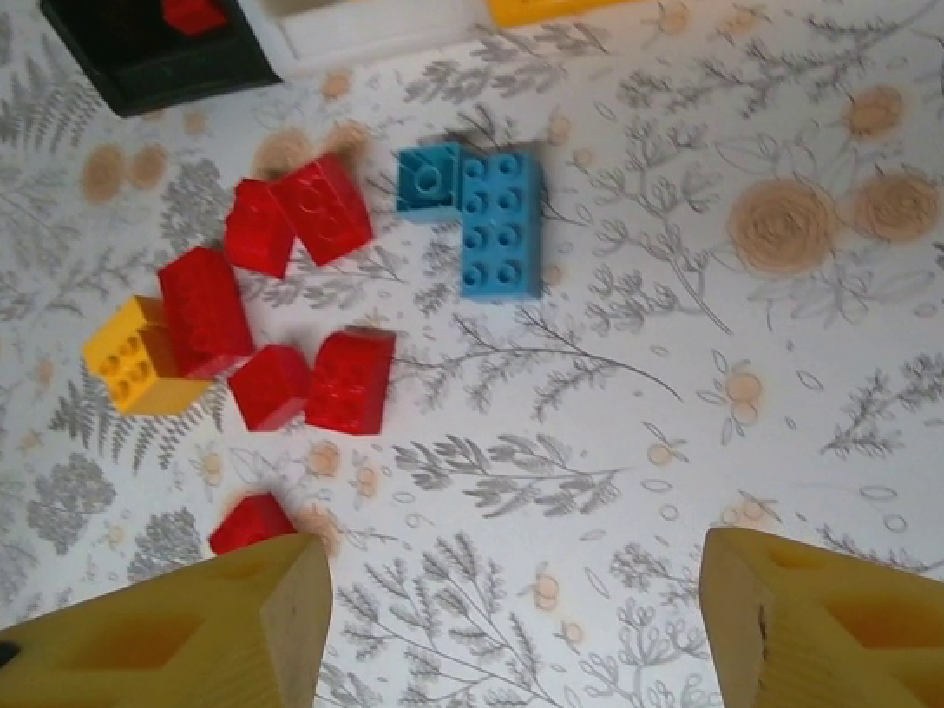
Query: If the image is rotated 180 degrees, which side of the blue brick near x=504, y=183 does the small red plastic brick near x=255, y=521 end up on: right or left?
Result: right
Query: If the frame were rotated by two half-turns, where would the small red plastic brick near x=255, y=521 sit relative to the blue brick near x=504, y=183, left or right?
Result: left
